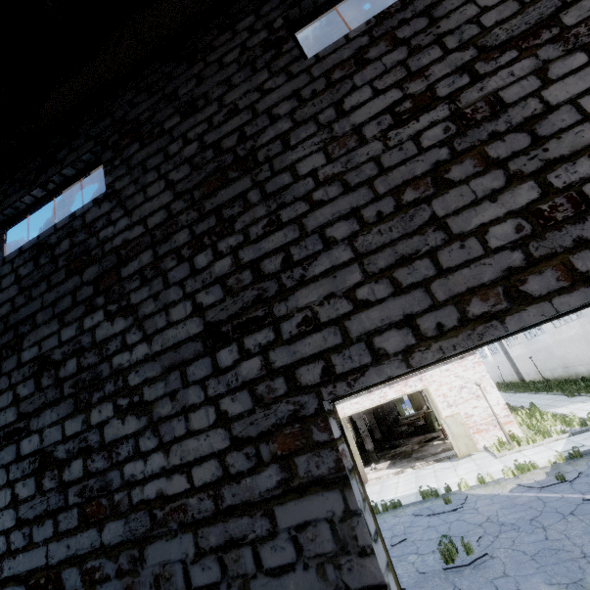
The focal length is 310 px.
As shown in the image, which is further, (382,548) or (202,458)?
(202,458)

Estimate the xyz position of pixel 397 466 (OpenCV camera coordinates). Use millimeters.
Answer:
(6682, 11154, 20204)

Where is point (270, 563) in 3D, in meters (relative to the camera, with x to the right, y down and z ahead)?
(-0.21, 2.34, 2.70)

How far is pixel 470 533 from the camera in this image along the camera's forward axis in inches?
350

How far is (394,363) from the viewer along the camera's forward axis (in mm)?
2793

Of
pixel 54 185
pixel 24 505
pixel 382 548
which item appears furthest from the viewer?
pixel 54 185

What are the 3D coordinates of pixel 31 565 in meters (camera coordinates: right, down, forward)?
(-3.03, 3.11, 3.56)

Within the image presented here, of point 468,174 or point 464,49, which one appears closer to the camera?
point 468,174

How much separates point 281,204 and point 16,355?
455cm

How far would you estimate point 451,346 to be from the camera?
2.67 metres

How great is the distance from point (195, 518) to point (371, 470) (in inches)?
882

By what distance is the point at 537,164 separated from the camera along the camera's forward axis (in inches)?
112

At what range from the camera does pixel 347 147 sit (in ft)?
11.8

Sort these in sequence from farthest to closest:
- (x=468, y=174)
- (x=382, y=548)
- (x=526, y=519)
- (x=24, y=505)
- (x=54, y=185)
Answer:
(x=526, y=519) > (x=54, y=185) > (x=24, y=505) > (x=468, y=174) > (x=382, y=548)

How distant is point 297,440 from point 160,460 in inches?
62.6

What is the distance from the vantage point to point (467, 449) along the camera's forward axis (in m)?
16.8

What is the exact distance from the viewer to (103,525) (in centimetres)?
337

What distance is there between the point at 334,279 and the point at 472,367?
19223mm

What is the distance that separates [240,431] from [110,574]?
6.68 ft

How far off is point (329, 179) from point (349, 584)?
3.78 metres

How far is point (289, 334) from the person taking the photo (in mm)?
3225

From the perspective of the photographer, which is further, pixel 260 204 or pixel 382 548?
pixel 260 204

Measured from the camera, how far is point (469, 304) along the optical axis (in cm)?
271
